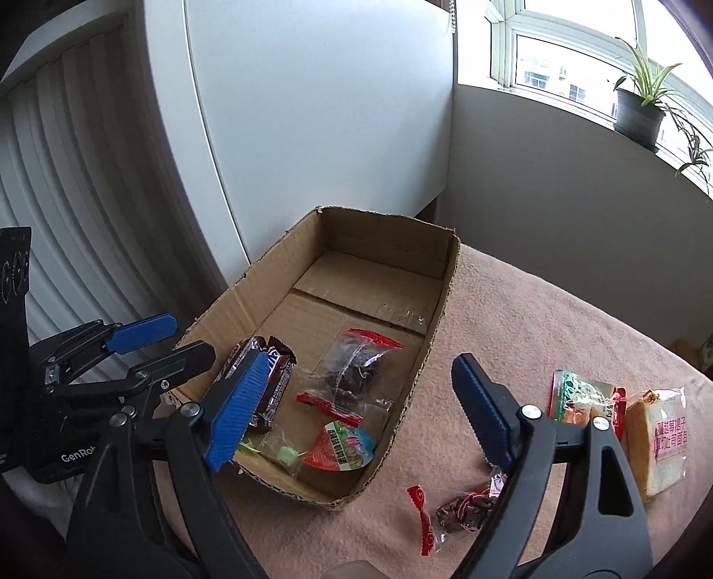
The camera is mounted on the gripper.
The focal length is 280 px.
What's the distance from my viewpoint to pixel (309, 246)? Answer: 30.9 cm.
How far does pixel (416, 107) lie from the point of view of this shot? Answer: 44.8 cm.
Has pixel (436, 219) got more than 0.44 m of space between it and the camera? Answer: Yes.
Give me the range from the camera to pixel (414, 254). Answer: 29.0 cm.
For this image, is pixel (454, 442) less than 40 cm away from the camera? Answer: Yes.
